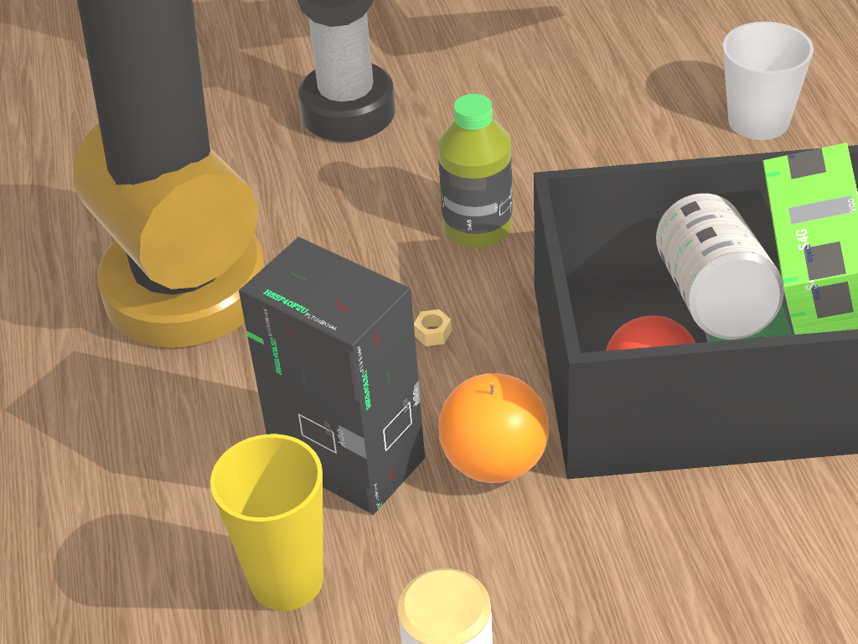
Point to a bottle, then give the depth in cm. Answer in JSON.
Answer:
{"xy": [475, 175], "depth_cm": 122.5}

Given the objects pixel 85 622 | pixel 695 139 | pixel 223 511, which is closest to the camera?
pixel 223 511

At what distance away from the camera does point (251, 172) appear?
136.5 centimetres

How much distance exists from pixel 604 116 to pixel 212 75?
0.38m

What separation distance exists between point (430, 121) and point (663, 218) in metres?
0.33

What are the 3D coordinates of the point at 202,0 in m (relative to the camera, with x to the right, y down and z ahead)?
(-0.231, -0.328, 1.566)

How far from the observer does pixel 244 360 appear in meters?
1.20

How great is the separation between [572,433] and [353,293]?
0.621ft

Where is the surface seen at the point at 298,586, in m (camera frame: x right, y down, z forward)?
(-0.086, 0.175, 1.013)

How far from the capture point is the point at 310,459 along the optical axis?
0.99 meters

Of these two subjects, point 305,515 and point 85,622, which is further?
point 85,622

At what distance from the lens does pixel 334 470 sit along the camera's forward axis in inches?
42.45

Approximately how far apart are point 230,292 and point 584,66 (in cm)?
44.7

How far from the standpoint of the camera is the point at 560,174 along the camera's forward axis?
1153 mm

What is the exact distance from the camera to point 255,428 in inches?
45.24

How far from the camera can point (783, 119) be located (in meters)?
1.35

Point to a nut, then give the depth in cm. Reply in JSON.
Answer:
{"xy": [430, 321], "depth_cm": 121.2}

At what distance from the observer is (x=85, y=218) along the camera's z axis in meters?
1.33

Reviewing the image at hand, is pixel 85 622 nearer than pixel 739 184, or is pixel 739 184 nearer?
pixel 85 622
